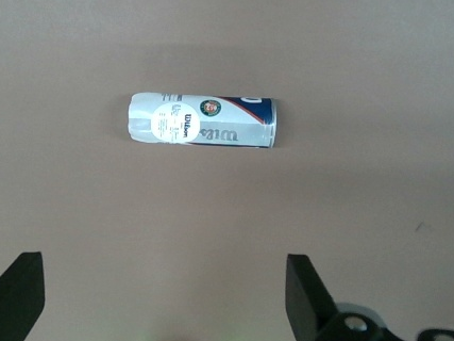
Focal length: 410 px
Q1. For my lab report, what is the width of the can, in cm? Reply in plain English.
A1. Roughly 6.9 centimeters.

Q2. I'm curious how long the can is. Report lengths in cm. Reply in plain English.
A2. Around 20.5 centimeters long.

Q3. For this image, determine the depth of the can. Report lengths in cm. Reply in plain English.
A3. 57.5 centimeters, roughly.

